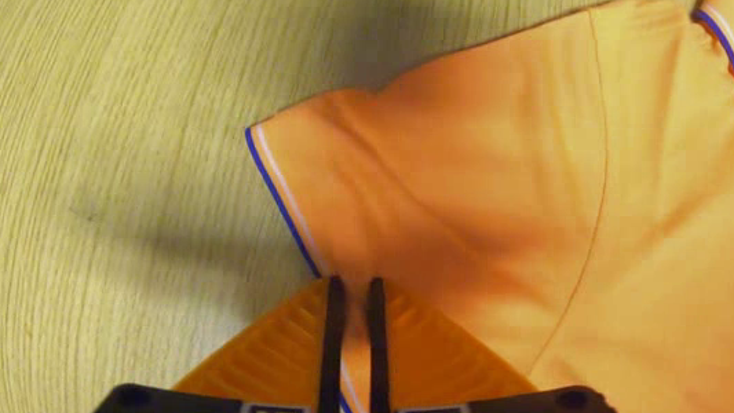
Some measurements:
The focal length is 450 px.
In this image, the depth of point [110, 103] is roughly 156 mm.
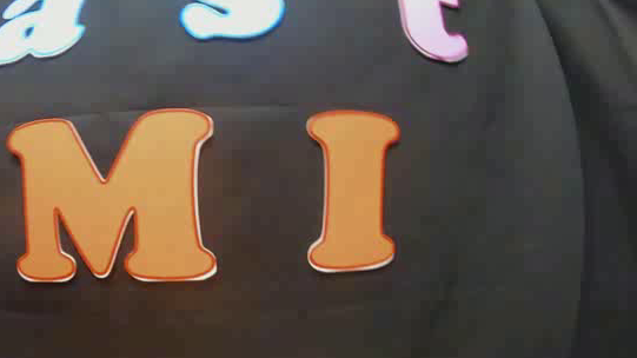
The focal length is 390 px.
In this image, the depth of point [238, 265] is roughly 617 mm.
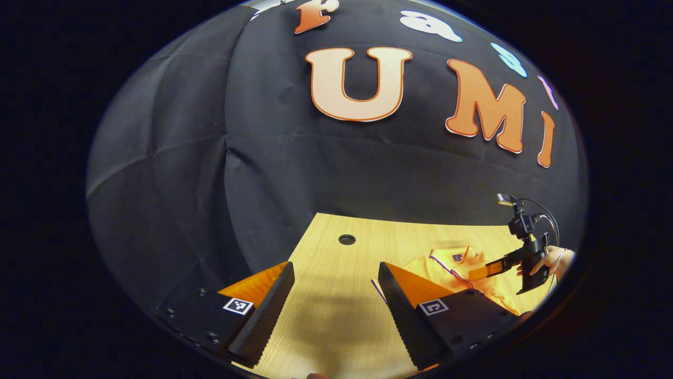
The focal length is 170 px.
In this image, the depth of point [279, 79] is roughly 375 mm.
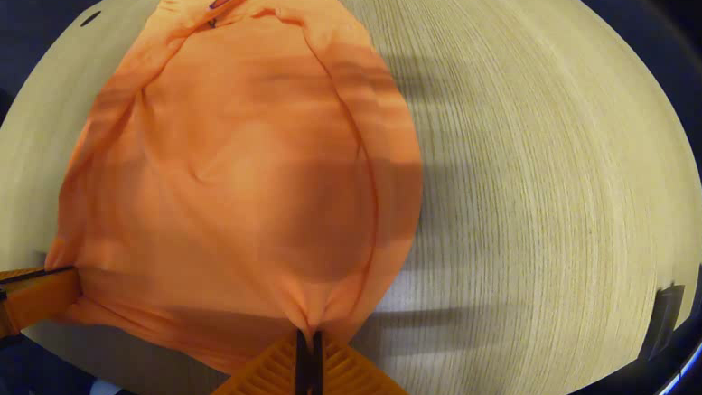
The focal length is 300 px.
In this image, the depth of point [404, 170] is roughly 161 mm.
